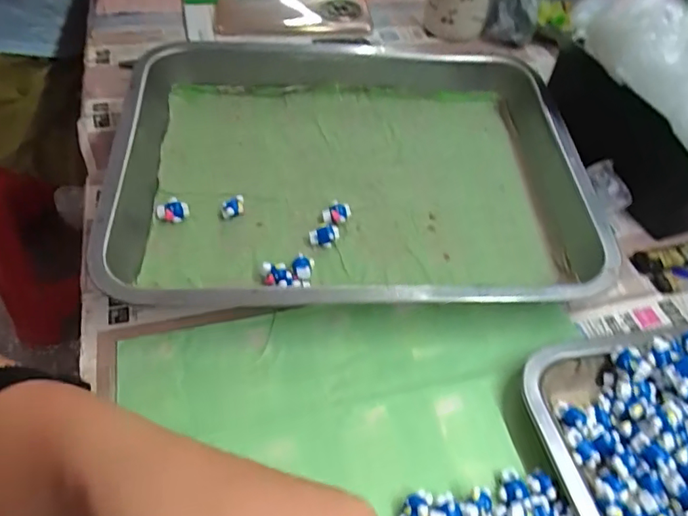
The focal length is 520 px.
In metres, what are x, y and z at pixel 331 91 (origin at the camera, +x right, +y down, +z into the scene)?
(-0.011, -0.155, 0.487)

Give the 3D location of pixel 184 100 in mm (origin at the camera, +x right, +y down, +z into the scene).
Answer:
(-156, -154, 510)

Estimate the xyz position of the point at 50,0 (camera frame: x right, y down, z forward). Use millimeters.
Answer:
(-521, -457, 929)

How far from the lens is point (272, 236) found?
1.315 feet

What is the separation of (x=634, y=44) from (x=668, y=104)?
5.2 centimetres

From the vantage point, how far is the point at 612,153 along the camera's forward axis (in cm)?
43.3

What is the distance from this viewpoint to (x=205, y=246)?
394mm

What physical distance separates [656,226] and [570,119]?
0.392 ft

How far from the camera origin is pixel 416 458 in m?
0.302

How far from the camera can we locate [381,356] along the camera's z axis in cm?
33.9

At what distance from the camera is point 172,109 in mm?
508

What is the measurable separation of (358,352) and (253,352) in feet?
0.221

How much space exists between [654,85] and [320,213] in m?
0.264

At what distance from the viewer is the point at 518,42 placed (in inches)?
21.34

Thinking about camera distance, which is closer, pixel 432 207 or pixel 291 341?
pixel 291 341

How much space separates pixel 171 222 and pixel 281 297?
13.5cm

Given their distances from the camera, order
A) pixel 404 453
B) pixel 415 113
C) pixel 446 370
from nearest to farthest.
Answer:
pixel 404 453
pixel 446 370
pixel 415 113

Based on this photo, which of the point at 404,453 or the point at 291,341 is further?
the point at 291,341

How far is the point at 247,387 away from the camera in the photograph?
0.322m

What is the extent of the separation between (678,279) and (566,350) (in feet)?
0.413

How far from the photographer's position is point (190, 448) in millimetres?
168

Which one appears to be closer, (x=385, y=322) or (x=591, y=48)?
(x=385, y=322)

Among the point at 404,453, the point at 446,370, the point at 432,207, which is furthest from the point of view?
the point at 432,207
